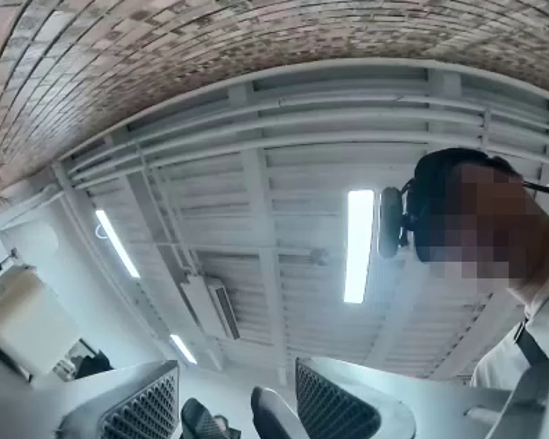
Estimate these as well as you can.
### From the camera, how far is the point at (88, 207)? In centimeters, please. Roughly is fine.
255 cm.

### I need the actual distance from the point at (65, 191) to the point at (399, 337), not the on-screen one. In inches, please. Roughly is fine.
212 in.

